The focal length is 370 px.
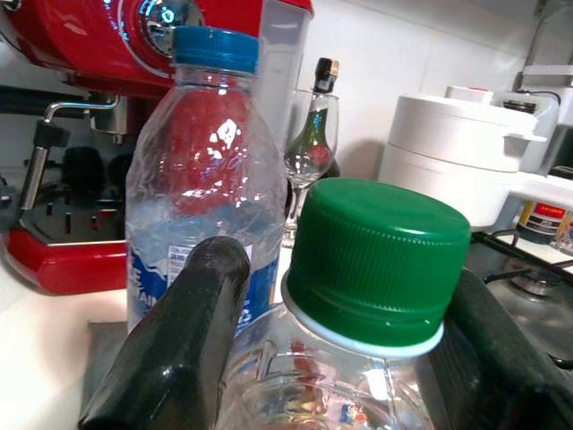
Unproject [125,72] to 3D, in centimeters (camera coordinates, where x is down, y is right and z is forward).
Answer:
(-10.7, -12.2, 27.2)

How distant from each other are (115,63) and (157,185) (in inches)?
6.87

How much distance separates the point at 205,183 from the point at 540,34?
3.235 ft

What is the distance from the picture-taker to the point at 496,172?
1.599 ft

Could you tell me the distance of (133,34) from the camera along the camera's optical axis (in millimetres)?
262

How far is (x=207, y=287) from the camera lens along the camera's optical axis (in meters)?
0.072

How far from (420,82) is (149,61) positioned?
580mm

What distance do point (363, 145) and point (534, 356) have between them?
0.642 meters

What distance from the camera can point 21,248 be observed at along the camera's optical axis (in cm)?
31.3

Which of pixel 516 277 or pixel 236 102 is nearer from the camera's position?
pixel 236 102

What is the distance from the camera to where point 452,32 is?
704 millimetres

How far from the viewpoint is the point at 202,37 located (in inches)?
5.20

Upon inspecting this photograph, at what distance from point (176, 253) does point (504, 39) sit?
901mm

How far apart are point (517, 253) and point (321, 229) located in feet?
1.709

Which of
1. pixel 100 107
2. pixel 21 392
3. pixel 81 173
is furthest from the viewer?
pixel 81 173

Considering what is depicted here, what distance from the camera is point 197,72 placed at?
0.139 m

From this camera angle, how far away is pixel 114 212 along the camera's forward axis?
14.87 inches

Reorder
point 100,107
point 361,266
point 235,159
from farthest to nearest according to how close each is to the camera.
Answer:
1. point 100,107
2. point 235,159
3. point 361,266

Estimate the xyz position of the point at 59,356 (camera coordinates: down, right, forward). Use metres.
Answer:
(0.097, -0.158, 0.251)

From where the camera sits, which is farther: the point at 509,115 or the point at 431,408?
the point at 509,115

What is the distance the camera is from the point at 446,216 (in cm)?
6.6

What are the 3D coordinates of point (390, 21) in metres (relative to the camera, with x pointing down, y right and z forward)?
(-0.322, 0.170, 0.605)

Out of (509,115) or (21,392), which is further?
(509,115)
